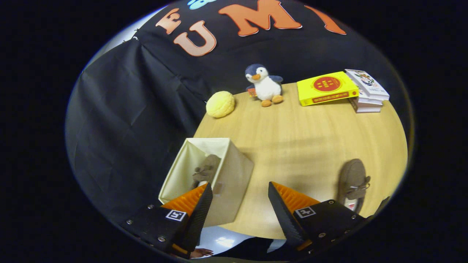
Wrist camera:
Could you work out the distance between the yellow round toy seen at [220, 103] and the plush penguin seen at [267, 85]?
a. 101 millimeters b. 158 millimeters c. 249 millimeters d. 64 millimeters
c

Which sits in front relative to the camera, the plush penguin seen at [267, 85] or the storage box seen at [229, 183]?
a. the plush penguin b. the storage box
b

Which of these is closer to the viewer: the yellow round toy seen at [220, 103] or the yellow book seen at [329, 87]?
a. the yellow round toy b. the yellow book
b

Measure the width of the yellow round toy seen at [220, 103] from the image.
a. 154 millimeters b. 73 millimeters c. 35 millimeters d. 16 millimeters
a

